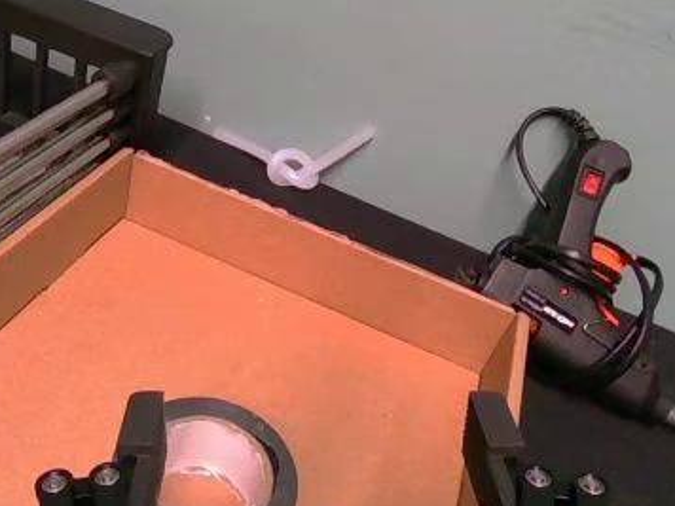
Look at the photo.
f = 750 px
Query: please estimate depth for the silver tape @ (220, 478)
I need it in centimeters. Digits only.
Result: 26.7
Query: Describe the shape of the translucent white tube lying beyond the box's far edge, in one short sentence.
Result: It is a thin tube tied into a loose knot, with its two ends sticking out.
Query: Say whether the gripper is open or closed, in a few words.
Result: The gripper is open.
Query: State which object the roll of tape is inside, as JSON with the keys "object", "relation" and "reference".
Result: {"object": "roll of tape", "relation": "in", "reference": "cardboard box"}
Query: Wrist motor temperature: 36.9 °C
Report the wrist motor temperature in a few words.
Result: 36.9 °C
